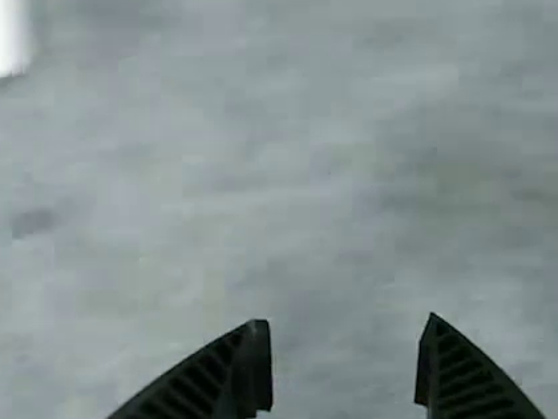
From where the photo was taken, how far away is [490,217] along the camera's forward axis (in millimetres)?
169

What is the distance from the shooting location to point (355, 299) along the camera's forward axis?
0.592 feet

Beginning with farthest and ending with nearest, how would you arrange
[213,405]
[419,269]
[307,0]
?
[419,269] > [307,0] > [213,405]

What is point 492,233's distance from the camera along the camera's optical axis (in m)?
0.17

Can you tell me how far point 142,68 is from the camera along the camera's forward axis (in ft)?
0.51

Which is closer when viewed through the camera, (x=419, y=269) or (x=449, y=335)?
(x=449, y=335)

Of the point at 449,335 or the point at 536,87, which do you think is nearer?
the point at 449,335

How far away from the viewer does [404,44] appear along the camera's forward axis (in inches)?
5.94

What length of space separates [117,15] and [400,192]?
0.09 meters

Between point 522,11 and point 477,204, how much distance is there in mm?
50

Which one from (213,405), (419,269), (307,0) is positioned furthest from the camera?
(419,269)

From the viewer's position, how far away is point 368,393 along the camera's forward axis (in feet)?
0.64

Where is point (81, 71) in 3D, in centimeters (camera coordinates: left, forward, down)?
(5.0, 15.6, -3.5)

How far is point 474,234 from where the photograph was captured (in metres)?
0.17

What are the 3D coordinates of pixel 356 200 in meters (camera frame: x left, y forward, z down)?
(-0.022, 0.168, -0.003)

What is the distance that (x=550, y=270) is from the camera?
0.578 ft

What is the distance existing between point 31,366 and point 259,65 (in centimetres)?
11.9

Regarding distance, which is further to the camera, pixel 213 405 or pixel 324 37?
pixel 324 37

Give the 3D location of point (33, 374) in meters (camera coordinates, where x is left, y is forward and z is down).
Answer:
(0.078, 0.193, 0.053)

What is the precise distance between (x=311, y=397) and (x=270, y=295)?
41 mm

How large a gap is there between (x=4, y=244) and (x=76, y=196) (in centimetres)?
2.7

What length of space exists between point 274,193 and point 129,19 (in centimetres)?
5.7

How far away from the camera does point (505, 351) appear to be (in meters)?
0.19
